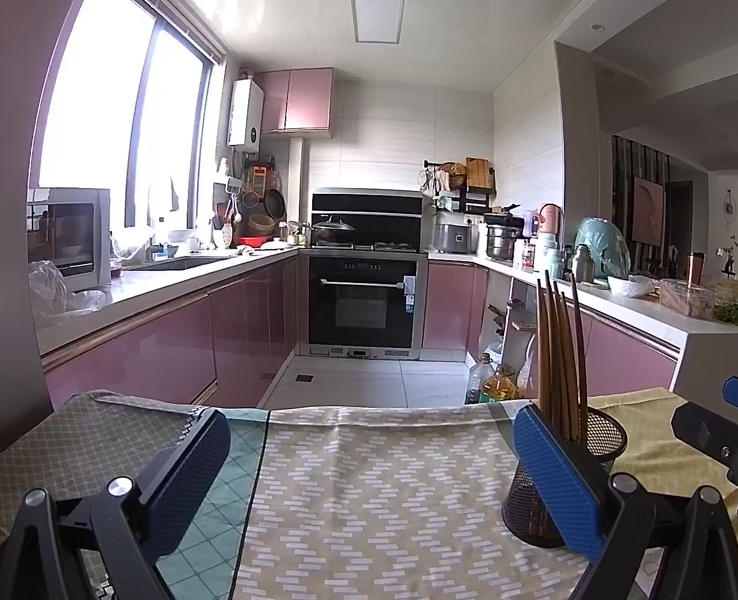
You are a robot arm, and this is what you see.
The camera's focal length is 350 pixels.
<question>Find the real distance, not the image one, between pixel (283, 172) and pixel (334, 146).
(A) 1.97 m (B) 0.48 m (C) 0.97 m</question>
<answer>(B)</answer>
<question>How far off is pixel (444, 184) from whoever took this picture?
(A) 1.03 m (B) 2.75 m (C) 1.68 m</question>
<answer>(B)</answer>
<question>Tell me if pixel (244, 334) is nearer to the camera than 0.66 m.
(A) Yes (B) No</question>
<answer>(B)</answer>
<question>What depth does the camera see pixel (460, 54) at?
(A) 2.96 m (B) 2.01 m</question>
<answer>(B)</answer>
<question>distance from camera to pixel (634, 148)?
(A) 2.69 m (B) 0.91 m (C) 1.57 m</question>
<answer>(A)</answer>
